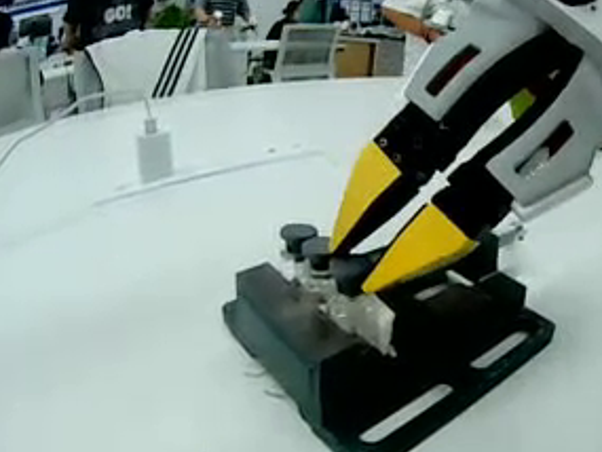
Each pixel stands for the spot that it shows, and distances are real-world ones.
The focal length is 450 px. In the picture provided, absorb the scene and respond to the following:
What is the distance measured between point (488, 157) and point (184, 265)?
24.7 centimetres

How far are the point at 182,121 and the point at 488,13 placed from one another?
724 millimetres

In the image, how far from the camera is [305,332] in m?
0.189

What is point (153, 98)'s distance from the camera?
3.604ft

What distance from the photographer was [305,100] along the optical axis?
941 mm

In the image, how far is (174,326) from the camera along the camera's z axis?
264 millimetres

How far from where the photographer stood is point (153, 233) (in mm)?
388

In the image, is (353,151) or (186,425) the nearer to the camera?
(186,425)

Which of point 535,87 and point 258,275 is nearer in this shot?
point 535,87

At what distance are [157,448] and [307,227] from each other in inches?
5.28

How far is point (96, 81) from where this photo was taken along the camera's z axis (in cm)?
100.4

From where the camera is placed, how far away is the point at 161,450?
0.588ft

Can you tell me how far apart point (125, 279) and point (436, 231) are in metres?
0.244

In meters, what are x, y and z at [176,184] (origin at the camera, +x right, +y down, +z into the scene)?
(-0.146, -0.048, 0.502)

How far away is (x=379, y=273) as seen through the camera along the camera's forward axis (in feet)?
0.576

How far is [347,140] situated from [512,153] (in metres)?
0.508

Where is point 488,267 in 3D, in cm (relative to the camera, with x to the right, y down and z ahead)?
(11.5, 2.5, 25.6)

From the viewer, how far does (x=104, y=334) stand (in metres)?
0.257

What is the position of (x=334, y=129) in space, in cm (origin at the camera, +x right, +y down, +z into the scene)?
(4.8, -15.1, 69.5)

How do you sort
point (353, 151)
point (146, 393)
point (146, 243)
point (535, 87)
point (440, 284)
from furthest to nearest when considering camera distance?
point (353, 151) → point (146, 243) → point (440, 284) → point (146, 393) → point (535, 87)

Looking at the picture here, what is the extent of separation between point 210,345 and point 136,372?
0.153ft

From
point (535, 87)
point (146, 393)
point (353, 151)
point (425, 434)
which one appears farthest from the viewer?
point (353, 151)
